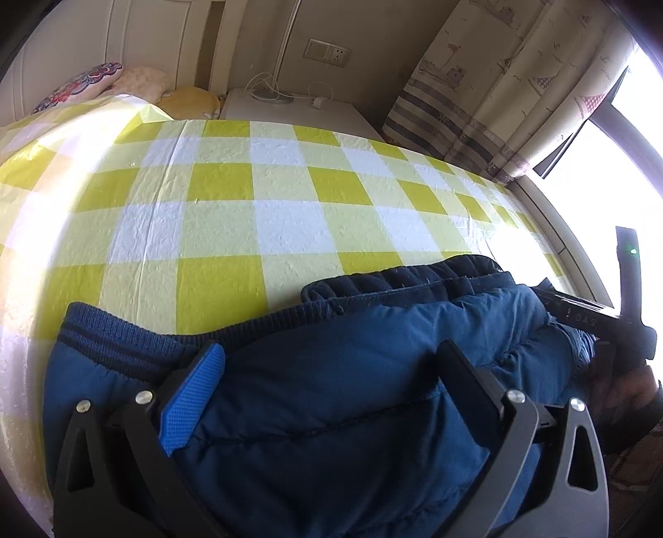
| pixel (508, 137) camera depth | 45 centimeters |
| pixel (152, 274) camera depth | 13 centimeters |
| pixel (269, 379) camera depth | 9 centimeters |
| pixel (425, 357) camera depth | 10 centimeters |
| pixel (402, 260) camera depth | 20 centimeters |
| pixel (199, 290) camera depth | 14 centimeters |
